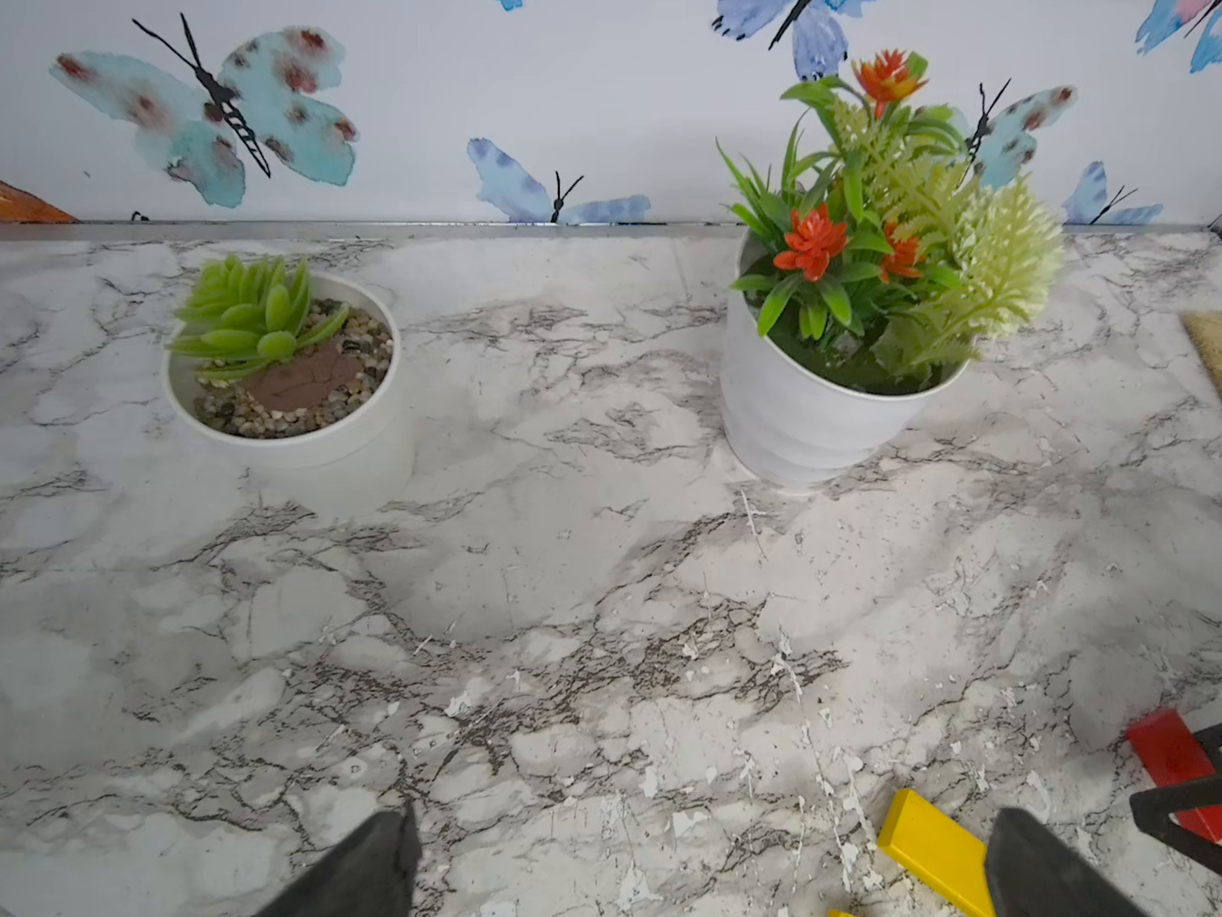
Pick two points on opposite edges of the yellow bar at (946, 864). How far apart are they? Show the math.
Actual size ~ 3.1 cm
Opposite edges: (930, 886), (970, 833)
Size in the image = sqrt((970 - 930)**2 + (886 - 833)**2) = 66 px
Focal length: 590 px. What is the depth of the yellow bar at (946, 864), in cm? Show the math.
Depth = focal length * actual size / size in the image = 590 * 3.1 / 66 = 27.7 cm
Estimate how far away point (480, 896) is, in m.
0.258
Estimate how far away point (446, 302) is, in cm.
39.2
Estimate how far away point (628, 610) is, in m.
0.325
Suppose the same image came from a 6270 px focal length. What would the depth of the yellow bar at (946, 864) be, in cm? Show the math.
Depth = focal length * actual size / size in the image = 6270 * 3.1 / 66 = 294.5 cm
